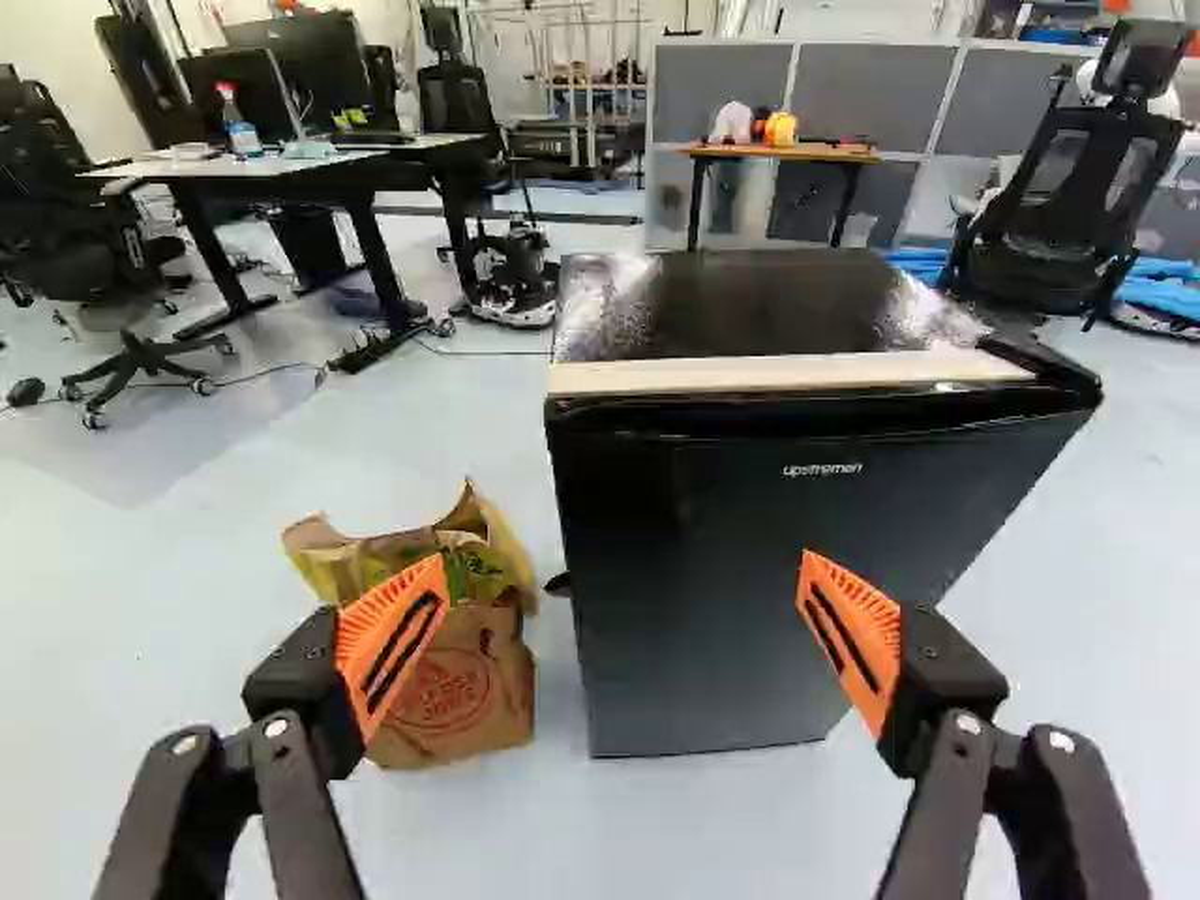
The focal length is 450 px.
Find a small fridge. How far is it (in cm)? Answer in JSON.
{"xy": [694, 546], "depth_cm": 44.2}
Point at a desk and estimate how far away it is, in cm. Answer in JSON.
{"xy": [338, 164], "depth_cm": 135.8}
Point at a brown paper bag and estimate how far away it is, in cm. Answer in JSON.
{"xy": [460, 687], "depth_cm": 76.3}
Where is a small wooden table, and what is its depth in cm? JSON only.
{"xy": [777, 149], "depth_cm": 224.1}
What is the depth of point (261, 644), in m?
1.011
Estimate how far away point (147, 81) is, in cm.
289.5
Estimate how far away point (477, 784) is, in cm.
81.8
